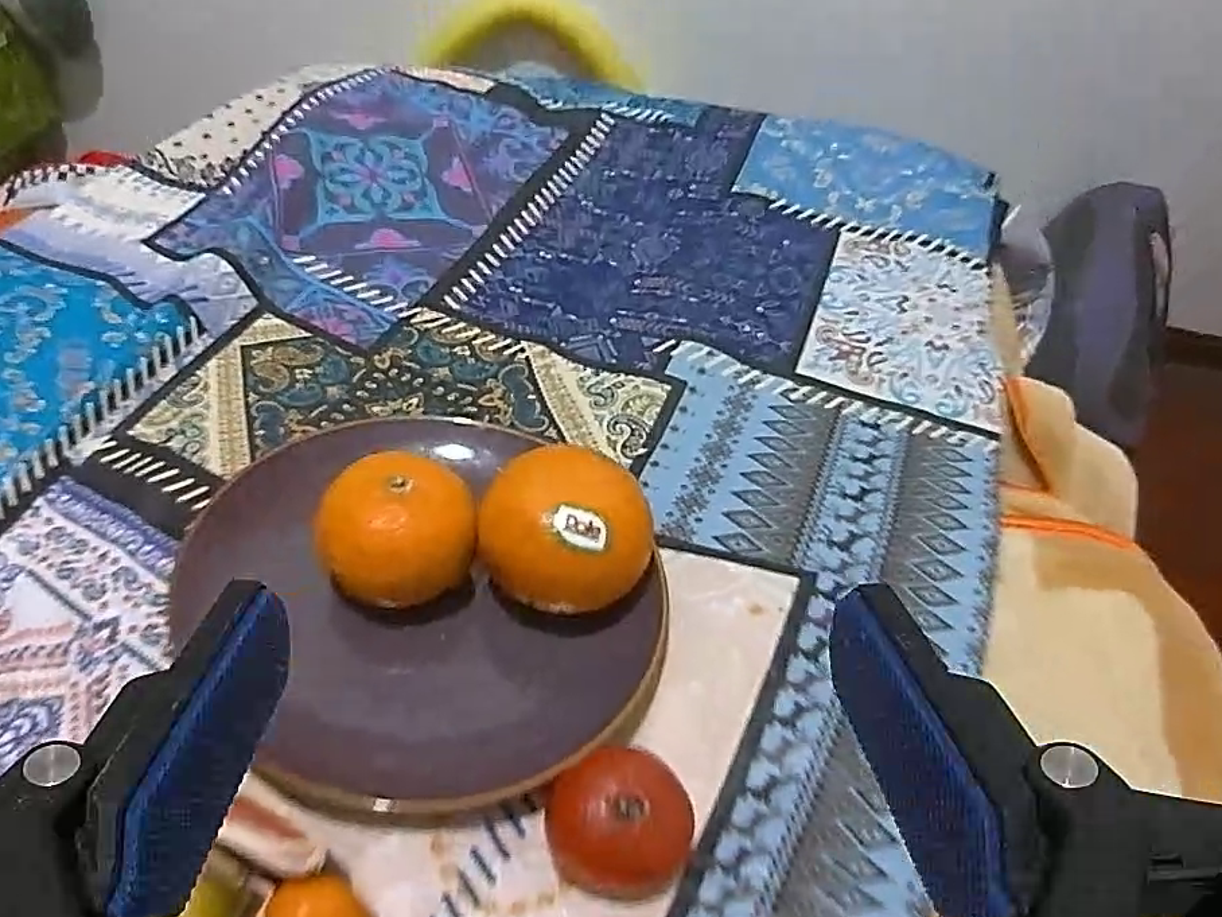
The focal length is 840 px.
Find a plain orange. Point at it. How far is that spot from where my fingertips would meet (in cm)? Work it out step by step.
Where the fingertips would meet: pixel (560, 615), depth ≈ 12.9 cm
Plain orange: pixel (392, 527), depth ≈ 30.1 cm
Forward = object depth − fingertip depth = 30.1 − 12.9 = 17.2 cm
Right of the fingertips ≈ -6.1 cm
Down from the fingertips ≈ 1.6 cm
Total distance = √(forward² + right² + down²) = √(17.2² + (-6.1)² + 1.6²) = 18.3 cm
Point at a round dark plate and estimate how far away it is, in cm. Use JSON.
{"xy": [432, 731], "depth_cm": 27.7}
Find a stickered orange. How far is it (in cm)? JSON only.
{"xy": [564, 527], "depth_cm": 29.2}
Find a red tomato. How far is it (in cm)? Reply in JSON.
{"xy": [618, 819], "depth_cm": 22.8}
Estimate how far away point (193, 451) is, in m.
0.377
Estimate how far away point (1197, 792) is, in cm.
24.9
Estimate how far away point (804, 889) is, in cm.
23.6
